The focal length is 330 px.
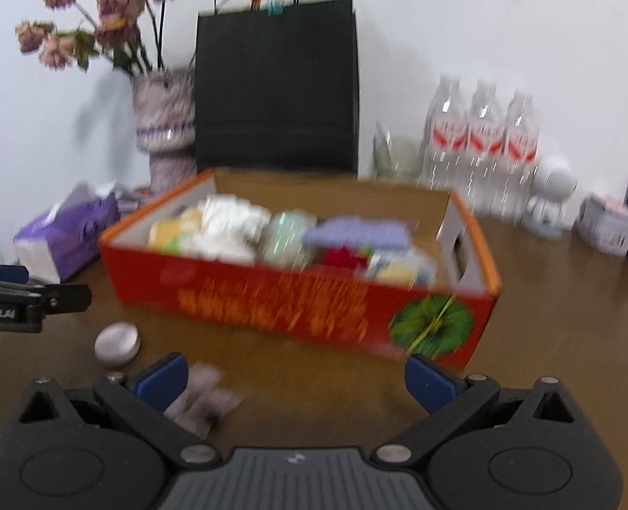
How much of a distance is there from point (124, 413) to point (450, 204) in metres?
0.396

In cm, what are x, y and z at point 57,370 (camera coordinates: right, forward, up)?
(-21.9, 21.0, -9.6)

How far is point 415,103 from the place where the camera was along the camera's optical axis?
510mm

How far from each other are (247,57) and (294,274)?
388 millimetres

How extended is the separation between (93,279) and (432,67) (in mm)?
591

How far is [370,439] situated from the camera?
0.594ft

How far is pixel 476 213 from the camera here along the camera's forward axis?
20.88 inches

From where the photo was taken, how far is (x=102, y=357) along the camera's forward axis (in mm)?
222

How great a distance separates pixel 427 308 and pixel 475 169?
1.238 ft

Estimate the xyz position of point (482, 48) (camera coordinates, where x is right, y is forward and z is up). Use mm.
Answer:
(284, 427, 348)

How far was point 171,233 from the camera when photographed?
0.308 m

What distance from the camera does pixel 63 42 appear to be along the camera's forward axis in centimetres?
34.5

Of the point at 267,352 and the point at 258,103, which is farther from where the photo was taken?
the point at 258,103

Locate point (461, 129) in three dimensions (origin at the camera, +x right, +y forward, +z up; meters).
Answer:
(0.231, 0.459, 0.198)

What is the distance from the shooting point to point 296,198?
1.456 ft

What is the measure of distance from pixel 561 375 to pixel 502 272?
16.9cm

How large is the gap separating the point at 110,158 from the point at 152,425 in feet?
2.770

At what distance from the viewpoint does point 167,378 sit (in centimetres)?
10.6

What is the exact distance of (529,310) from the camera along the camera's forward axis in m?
0.292

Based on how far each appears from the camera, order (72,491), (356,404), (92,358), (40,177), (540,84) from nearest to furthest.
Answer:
(72,491)
(356,404)
(92,358)
(540,84)
(40,177)

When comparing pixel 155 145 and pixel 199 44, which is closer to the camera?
pixel 199 44

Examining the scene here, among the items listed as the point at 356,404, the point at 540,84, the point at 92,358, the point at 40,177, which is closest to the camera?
the point at 356,404

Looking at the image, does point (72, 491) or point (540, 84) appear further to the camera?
point (540, 84)
